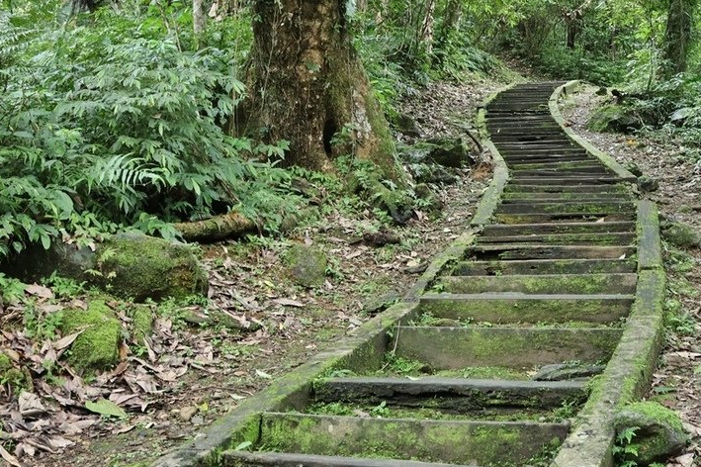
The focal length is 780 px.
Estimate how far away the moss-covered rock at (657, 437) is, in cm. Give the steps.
Endpoints: (615, 433), (690, 433)
Actual size ~ 34.4 cm
Apparent size = 690 - 615 = 75 px
Distance from the camera = focal length * actual size / apparent size = 780 * 34.4 / 75 = 357.8 cm
